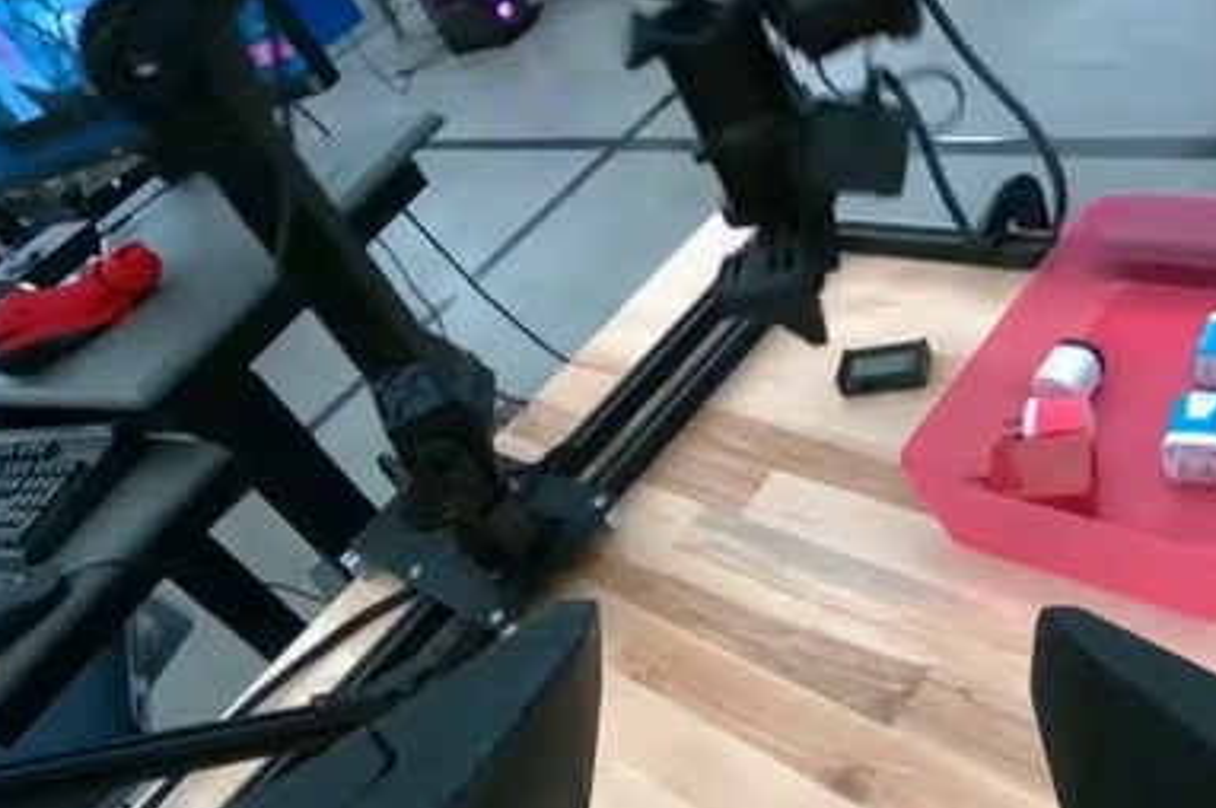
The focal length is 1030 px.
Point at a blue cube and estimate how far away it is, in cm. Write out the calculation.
Position in the image: (1201, 421)
Opposite edges: (1198, 392), (1198, 481)
Size in pixels = 481 − 392 = 89 px
Real size ≈ 4.7 cm
Distance = focal length × real size ÷ size in pixels = 1030 × 4.7 ÷ 89 = 54.4 cm
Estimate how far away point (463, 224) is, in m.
3.900
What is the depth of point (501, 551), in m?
0.709
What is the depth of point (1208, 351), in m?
0.583
